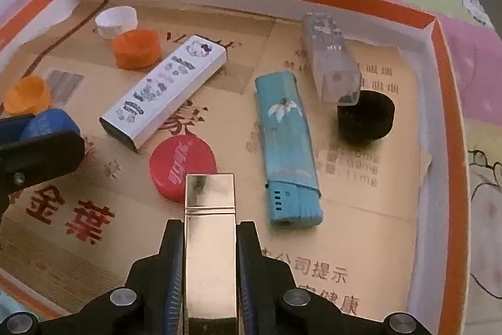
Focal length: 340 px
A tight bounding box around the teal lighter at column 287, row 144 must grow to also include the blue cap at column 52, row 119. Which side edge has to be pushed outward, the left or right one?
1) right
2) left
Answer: 2
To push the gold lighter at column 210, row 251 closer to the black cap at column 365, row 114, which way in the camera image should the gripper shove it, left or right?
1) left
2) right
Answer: 2
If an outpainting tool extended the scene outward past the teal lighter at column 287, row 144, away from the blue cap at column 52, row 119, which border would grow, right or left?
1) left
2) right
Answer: 2
